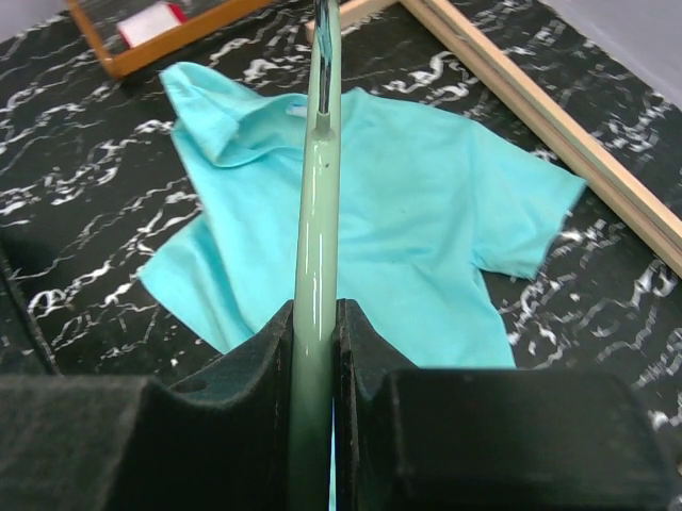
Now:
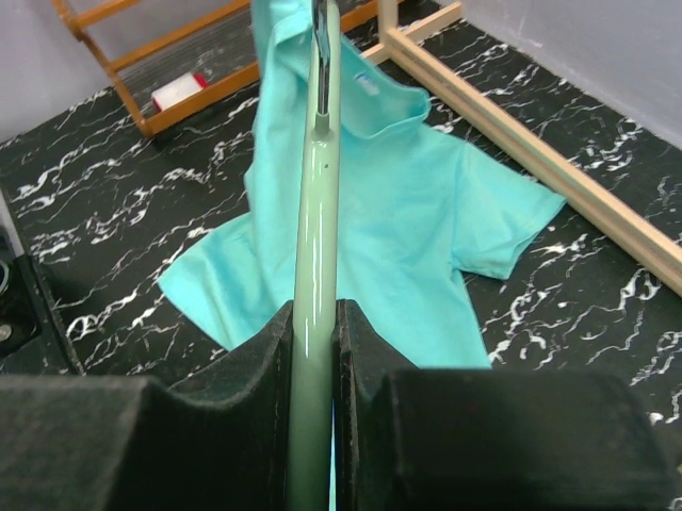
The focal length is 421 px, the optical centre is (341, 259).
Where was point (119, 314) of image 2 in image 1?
[90, 289]
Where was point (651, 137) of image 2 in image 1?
[679, 116]
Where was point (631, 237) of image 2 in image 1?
[652, 228]
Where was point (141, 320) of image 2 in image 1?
[115, 297]
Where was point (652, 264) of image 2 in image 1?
[669, 256]
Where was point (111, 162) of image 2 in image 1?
[72, 107]
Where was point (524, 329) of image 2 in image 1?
[535, 322]
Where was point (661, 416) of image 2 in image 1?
[664, 415]
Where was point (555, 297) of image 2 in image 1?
[568, 288]
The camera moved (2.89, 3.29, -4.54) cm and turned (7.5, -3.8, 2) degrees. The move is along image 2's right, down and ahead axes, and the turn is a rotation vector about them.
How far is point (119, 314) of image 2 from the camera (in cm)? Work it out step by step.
Match in image 1: (90, 289)
Lens distortion: small
Corrected for the turn = (90, 289) rotated by (-7.5, 3.8, -2) degrees = (124, 351)
Shift in y = 351 − 314 = 37 px
Pixels from centre = 351 − 259 = 92 px
Depth = (focal length × move down − pixels from centre × move ahead) ÷ shift = (421 × 3.29 − 92 × (-4.54)) ÷ 37 = (1385.09 − (-417.68)) ÷ 37 = 1802.77 ÷ 37 = 48.7 cm
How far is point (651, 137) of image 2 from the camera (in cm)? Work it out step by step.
Match in image 1: (679, 116)
Lens distortion: small
Corrected for the turn = (679, 116) rotated by (-7.5, 3.8, -2) degrees = (709, 157)
Shift in x = 709 − 651 = 58 px
Pixels from centre = 709 − 341 = 368 px
Depth = (focal length × move right − pixels from centre × move ahead) ÷ shift = (421 × 2.89 − 368 × (-4.54)) ÷ 58 = (1216.69 − (-1670.72)) ÷ 58 = 2887.41 ÷ 58 = 49.8 cm
